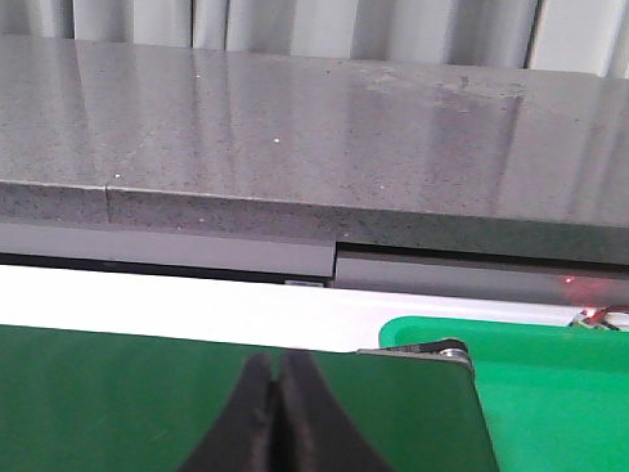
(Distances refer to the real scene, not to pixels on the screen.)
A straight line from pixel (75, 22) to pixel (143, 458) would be 95.7 centimeters long.
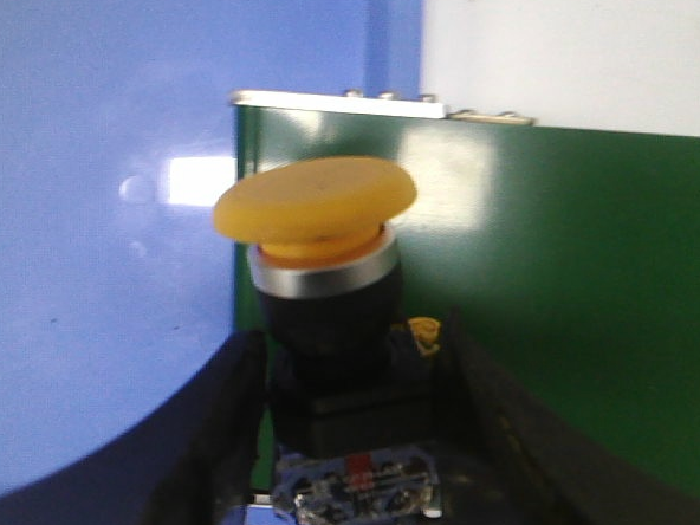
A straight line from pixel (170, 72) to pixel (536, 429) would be 24.8 centimeters long.
